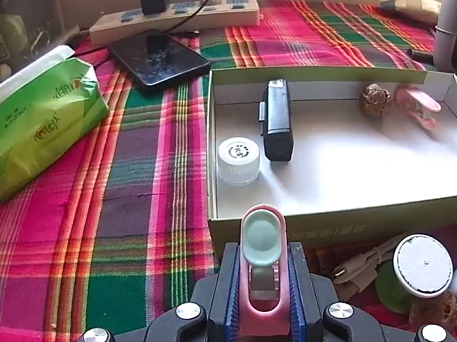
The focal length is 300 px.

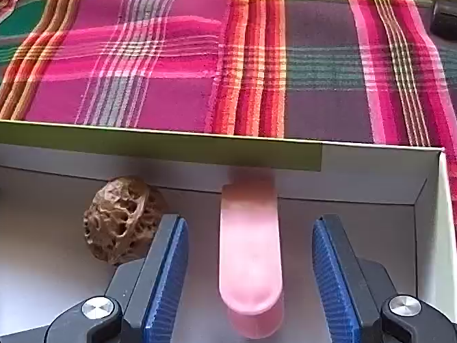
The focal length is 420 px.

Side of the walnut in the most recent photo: left.
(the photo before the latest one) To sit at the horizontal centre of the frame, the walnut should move left.
